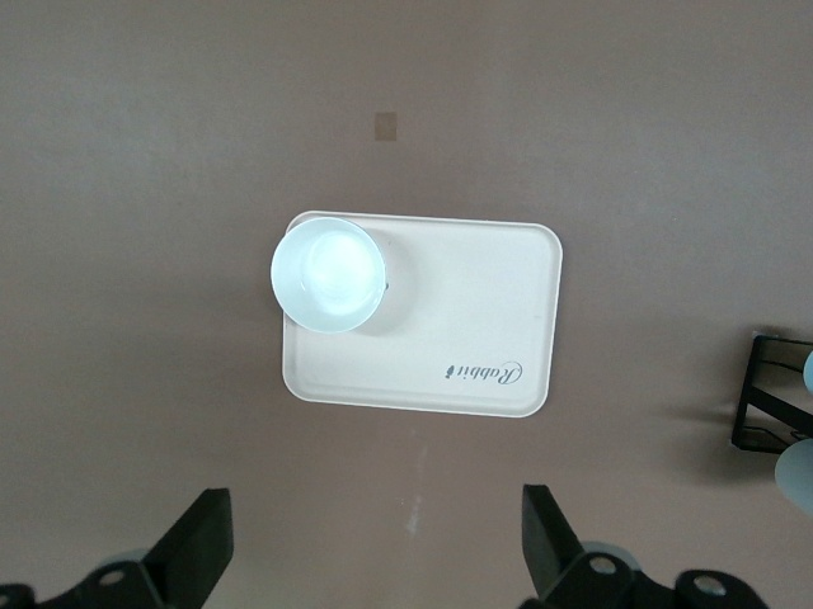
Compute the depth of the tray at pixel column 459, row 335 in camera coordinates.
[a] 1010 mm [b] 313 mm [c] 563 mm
[c]
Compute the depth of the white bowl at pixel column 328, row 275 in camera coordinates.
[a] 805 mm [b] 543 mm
[b]
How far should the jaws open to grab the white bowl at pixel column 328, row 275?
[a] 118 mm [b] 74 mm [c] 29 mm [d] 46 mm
[a]
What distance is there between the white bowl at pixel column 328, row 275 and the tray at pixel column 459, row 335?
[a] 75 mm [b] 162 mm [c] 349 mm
[b]
